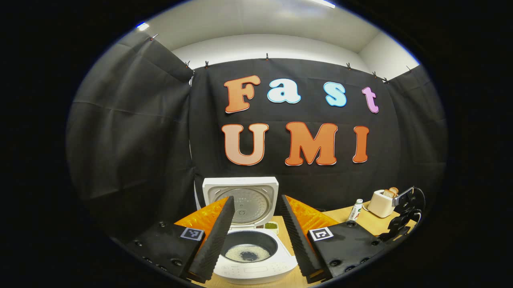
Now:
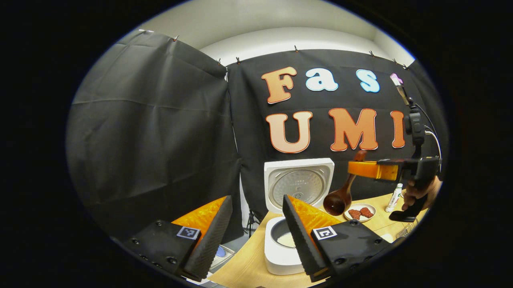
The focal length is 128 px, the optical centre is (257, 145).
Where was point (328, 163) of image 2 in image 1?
[271, 183]
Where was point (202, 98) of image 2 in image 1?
[160, 102]
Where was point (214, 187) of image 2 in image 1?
[166, 194]
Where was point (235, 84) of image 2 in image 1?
[198, 90]
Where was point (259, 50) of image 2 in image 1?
[230, 56]
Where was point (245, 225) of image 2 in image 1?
hidden
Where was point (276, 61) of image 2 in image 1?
[243, 68]
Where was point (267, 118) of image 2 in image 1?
[223, 128]
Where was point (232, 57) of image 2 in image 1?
[202, 60]
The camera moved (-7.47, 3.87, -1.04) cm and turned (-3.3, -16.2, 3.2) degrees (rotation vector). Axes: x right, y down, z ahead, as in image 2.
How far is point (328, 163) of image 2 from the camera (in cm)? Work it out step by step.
Same point in image 1: (271, 183)
Lens distortion: too large to triangulate
Estimated depth ≈ 36.1 cm
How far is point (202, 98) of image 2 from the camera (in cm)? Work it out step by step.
Same point in image 1: (160, 102)
Lens distortion: too large to triangulate
Estimated depth ≈ 71.3 cm
